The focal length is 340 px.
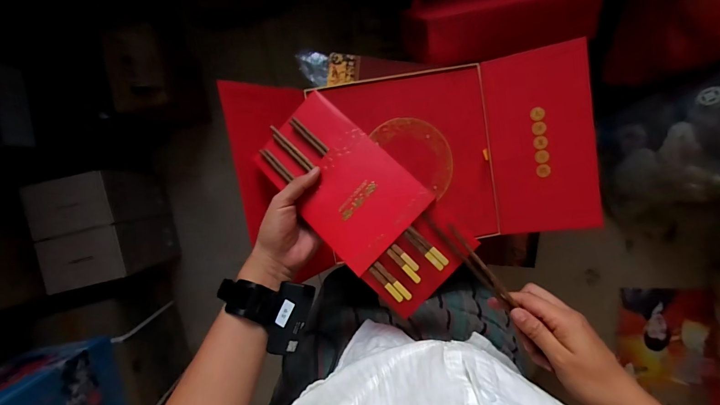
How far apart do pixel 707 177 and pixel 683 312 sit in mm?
748

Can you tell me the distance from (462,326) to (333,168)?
307 mm

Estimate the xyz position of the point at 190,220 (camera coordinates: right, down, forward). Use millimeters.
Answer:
(-676, 72, 1357)

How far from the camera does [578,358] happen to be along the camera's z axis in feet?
1.037

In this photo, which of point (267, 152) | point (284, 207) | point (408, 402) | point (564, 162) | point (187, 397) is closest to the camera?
point (408, 402)

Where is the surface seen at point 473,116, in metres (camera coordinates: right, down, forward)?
(0.189, -0.143, 0.563)

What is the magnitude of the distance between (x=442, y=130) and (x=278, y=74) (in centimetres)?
110.0

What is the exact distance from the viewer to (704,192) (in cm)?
96.7

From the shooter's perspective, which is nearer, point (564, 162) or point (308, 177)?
point (308, 177)

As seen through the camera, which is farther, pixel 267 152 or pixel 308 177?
pixel 267 152

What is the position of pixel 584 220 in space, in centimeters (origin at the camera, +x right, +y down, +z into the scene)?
(35.0, 2.7, 52.9)

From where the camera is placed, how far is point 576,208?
0.532 metres

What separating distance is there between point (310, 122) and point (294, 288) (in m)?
0.197

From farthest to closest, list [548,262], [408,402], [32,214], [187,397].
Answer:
[548,262], [32,214], [187,397], [408,402]

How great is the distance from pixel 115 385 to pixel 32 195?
0.619 m

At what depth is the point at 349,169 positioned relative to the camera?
38.8 centimetres

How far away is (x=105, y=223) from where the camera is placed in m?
1.062

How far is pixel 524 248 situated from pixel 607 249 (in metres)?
0.955

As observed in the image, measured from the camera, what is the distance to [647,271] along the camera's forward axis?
134.6cm

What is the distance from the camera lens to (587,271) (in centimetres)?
136.3

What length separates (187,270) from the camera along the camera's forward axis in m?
1.368

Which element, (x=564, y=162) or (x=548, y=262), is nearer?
(x=564, y=162)

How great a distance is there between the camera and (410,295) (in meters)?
0.356
